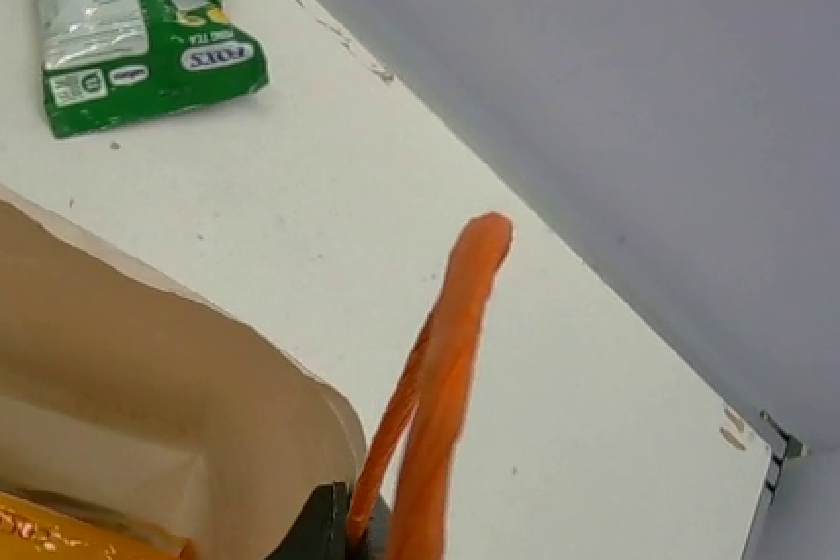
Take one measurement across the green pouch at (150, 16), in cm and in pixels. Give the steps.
Actual span ≈ 10.1 cm
Opposite edges: (42, 25), (221, 11)
Span in pixels = √((221 - 42)² + (25 - 11)²) = 180 px
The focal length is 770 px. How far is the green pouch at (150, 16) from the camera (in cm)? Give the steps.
Distance from the camera = focal length × actual span / span in pixels = 770 × 10.1 / 180 = 43.2 cm
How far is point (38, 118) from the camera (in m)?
0.429
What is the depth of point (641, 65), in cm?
51.1
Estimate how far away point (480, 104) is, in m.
0.587
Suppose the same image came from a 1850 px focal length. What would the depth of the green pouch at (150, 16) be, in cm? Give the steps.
Distance from the camera = focal length × actual span / span in pixels = 1850 × 10.1 / 180 = 103.8 cm
